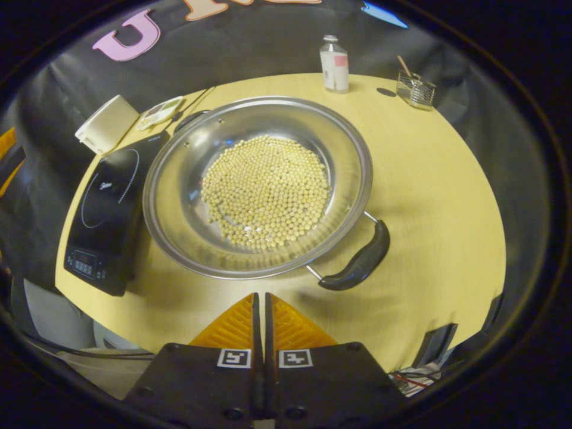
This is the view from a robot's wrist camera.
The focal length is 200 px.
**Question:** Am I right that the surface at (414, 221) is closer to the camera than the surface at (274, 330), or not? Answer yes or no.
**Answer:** No

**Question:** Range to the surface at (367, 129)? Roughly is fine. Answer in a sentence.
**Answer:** From where the picture was taken, the surface at (367, 129) is about 313 mm away.

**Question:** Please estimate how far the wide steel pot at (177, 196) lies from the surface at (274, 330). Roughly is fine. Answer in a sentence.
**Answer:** The straight-line distance between the wide steel pot at (177, 196) and the surface at (274, 330) is 221 mm.

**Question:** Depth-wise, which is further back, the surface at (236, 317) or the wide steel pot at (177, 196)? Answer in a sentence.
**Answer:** For the surface at (236, 317) versus the wide steel pot at (177, 196), the deeper object is the wide steel pot at (177, 196).

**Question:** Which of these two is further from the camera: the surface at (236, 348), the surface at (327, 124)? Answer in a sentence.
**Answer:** Between the surface at (236, 348) and the surface at (327, 124), the more distant from the lens is the surface at (327, 124).

